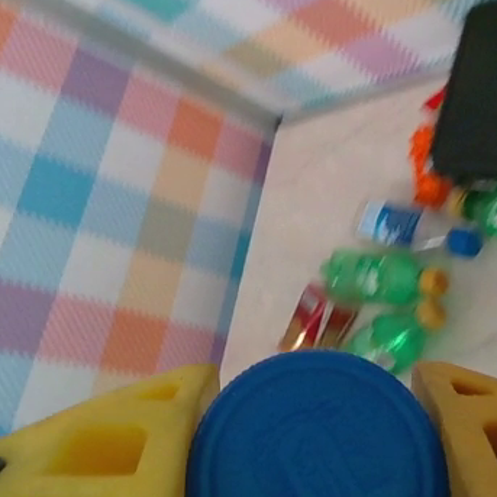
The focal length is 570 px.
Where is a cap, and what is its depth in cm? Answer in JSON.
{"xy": [315, 438], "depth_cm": 7.3}
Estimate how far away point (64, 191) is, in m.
0.79
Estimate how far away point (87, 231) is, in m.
0.81
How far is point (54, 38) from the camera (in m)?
0.81
